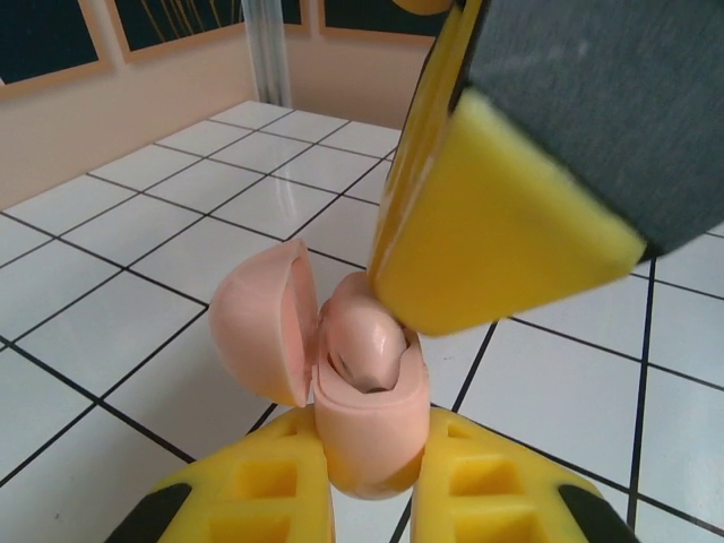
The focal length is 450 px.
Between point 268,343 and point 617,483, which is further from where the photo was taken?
point 617,483

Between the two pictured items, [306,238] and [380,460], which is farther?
[306,238]

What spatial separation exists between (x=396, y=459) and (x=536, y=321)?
289 millimetres

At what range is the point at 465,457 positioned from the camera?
71 mm

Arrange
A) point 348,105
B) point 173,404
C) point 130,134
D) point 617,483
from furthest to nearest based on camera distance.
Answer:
point 348,105, point 130,134, point 173,404, point 617,483

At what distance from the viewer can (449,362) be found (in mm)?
303

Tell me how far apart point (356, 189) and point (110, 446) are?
336 mm

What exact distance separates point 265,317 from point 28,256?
44.1 centimetres

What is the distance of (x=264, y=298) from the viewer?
0.236ft

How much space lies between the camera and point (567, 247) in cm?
5.8

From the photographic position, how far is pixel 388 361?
73 millimetres

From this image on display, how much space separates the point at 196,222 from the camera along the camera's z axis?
44.5 centimetres

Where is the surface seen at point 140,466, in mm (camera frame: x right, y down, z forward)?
(-123, 108, 249)

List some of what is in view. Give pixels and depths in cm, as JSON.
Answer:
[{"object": "pale pink charging case", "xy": [371, 436], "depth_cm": 7.0}, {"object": "pale pink earbud", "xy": [371, 345], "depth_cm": 7.3}]

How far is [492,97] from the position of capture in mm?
54

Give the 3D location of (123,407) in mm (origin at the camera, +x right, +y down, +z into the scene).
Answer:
(-148, 84, 279)

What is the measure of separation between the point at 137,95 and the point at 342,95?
299 mm

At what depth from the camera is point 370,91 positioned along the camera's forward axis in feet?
2.237
